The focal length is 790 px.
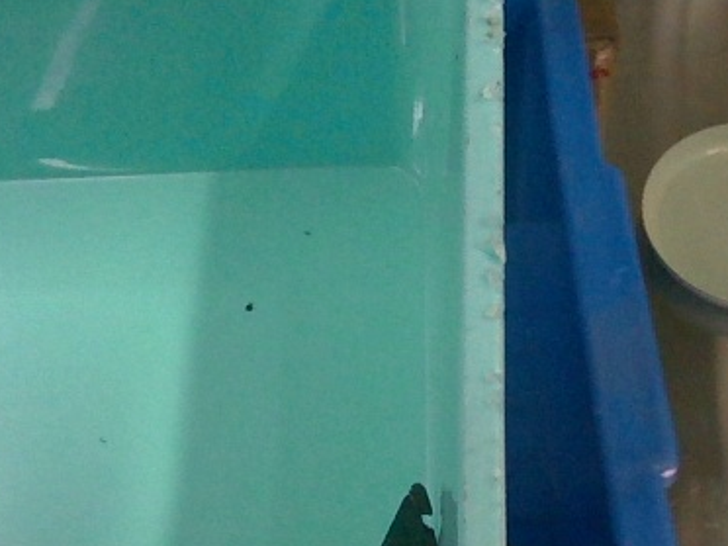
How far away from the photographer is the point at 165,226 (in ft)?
0.603

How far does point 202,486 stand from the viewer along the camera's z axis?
0.542 ft

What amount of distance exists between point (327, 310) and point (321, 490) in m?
0.040

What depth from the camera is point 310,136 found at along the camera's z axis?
6.94 inches

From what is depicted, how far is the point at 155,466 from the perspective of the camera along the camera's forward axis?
0.549 ft

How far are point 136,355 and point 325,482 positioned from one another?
52mm

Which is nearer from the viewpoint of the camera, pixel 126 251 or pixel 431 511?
pixel 431 511

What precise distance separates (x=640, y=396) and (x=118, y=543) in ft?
0.447

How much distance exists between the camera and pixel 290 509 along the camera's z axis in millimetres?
162

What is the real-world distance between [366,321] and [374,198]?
0.030 metres

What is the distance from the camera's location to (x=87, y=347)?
176mm

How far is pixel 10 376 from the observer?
0.176 meters

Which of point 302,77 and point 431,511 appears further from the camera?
point 302,77

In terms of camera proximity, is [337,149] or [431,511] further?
[337,149]

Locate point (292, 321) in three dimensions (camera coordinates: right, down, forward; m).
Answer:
(-0.016, 0.011, 0.175)

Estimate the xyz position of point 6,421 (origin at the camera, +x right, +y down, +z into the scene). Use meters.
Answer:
(-0.080, 0.033, 0.172)

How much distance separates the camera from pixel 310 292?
6.98 inches

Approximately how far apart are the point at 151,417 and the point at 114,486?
0.017m

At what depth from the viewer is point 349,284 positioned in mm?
178

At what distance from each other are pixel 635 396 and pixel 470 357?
14.5cm

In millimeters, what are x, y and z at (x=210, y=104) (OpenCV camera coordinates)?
(-32, -35, 167)
